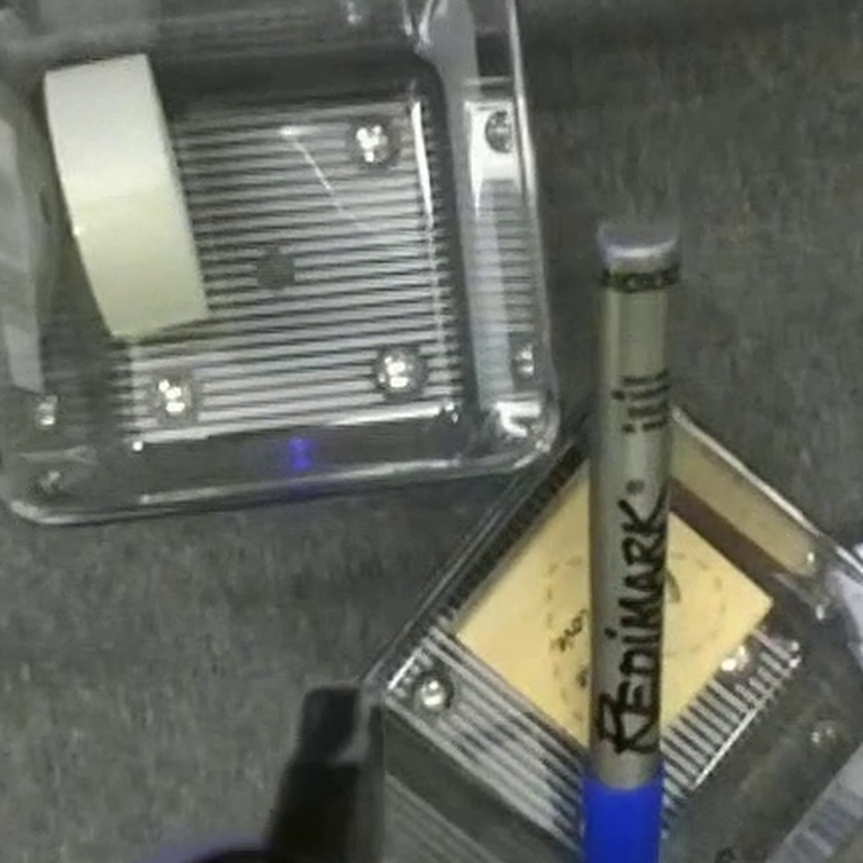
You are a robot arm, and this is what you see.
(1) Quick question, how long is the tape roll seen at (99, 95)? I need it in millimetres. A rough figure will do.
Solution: Approximately 52 millimetres.
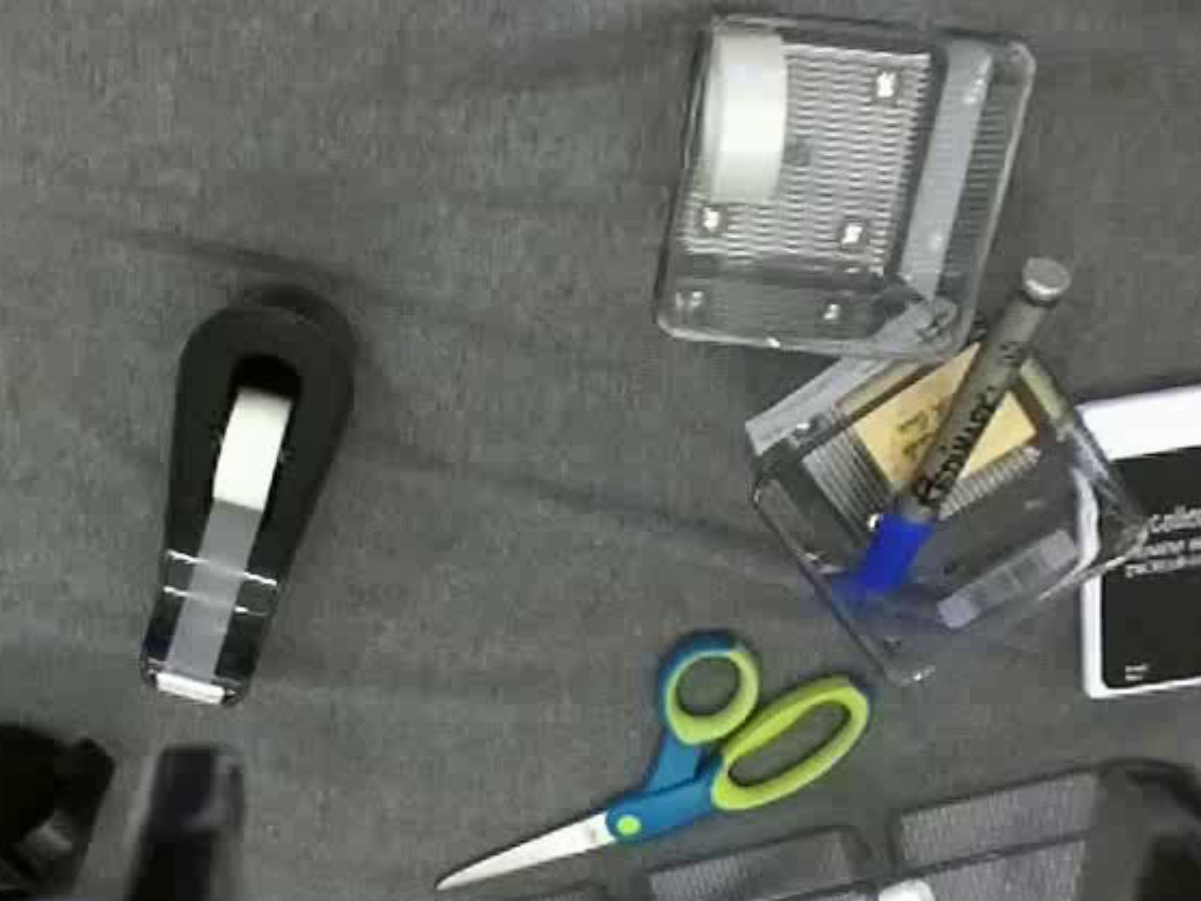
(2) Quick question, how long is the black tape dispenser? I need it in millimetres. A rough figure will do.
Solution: Approximately 162 millimetres.
